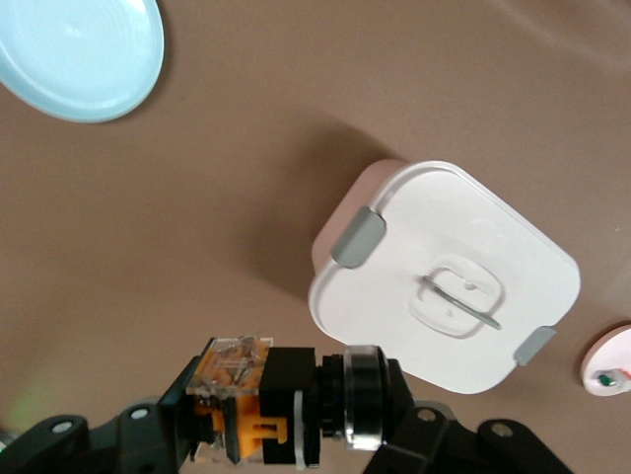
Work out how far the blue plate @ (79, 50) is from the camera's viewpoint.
In camera coordinates, the blue plate @ (79, 50) has a depth of 41.1 cm.

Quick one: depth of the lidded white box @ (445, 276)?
The lidded white box @ (445, 276) has a depth from the camera of 44.6 cm.

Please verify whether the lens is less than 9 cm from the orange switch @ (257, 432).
No.

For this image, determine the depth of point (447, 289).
The distance from the camera to point (447, 289) is 45.4 cm.

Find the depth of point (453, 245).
Point (453, 245) lies at roughly 43.0 cm from the camera.

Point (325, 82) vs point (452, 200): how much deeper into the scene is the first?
Compared with point (452, 200), point (325, 82) is farther from the lens by 7.3 cm.

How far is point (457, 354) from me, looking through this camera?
The distance between the lens and point (457, 354) is 49.9 cm.

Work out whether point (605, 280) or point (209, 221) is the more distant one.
In this photo, of point (605, 280) and point (209, 221), the more distant one is point (605, 280).

